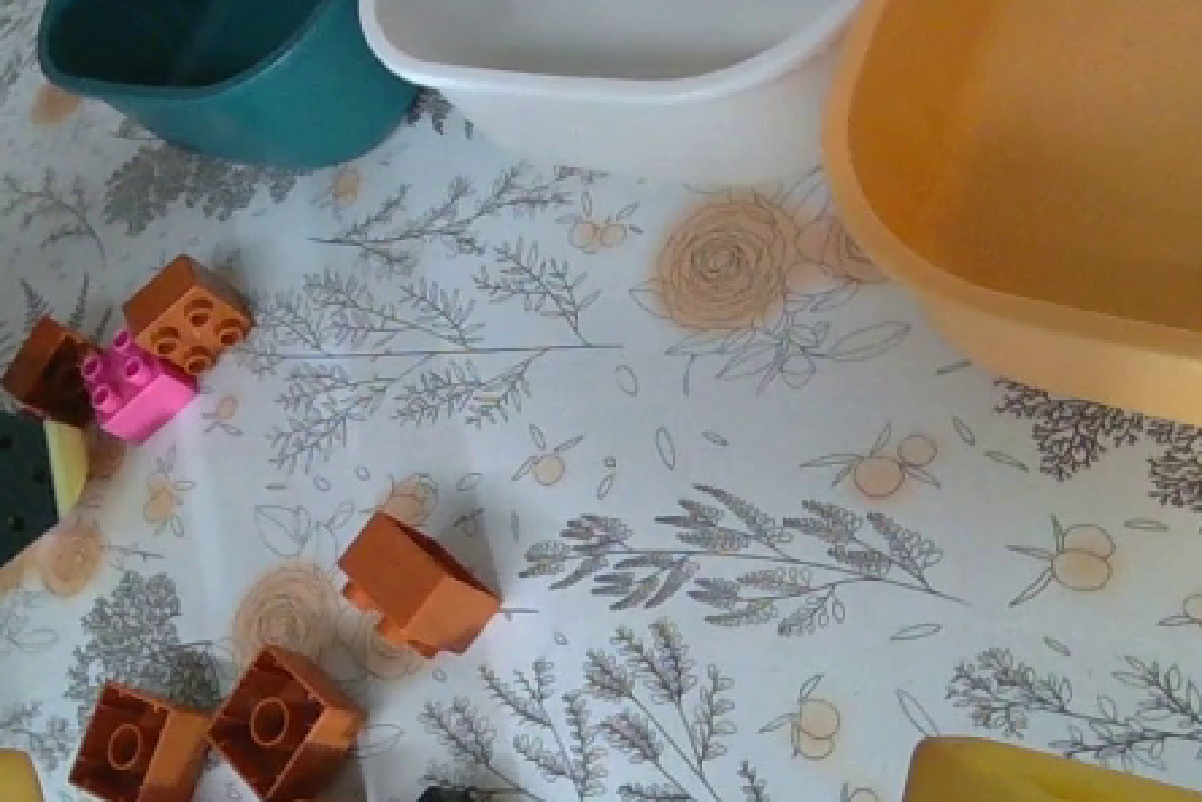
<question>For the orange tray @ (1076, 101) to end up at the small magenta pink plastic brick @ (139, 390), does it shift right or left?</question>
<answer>left</answer>
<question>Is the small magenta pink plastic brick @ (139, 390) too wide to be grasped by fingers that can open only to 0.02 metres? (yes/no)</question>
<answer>Yes</answer>
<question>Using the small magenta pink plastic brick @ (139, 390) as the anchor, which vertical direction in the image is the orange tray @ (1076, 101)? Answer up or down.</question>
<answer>up</answer>
